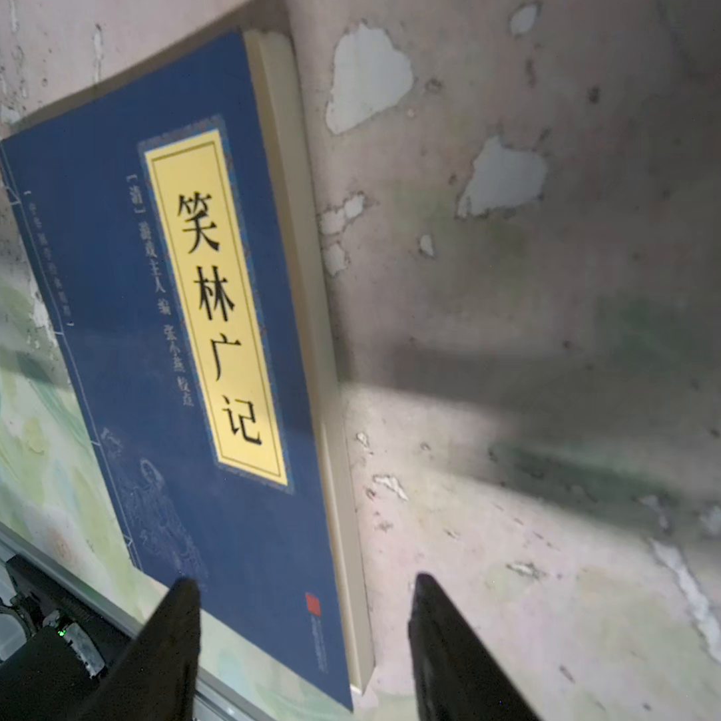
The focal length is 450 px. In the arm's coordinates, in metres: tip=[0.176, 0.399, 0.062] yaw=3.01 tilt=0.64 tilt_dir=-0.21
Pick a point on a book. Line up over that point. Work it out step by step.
Book: pixel (160, 188)
Spot straight below the gripper: (384, 478)
Offset right in the picture ≈ -0.065 m
Offset up in the picture ≈ 0.070 m
Picture right, in the arm's axes = (cos(yaw), sin(yaw)) = (cos(3.01), sin(3.01)) = (-0.991, 0.131)
Picture up, in the arm's axes = (-sin(yaw), cos(yaw)) = (-0.131, -0.991)
Move = offset right * picture right + offset up * picture up = -0.065 * (-0.991, 0.131) + 0.070 * (-0.131, -0.991) = (0.055, -0.078) m
New position = tip + move = (0.176, 0.399) + (0.055, -0.078) = (0.231, 0.321) m
Distance to move = sqrt(0.055^2 + (-0.078)^2) = 0.095 m
Lined up before the move (within 0.02 m)? 0.095 >= 0.02, so no
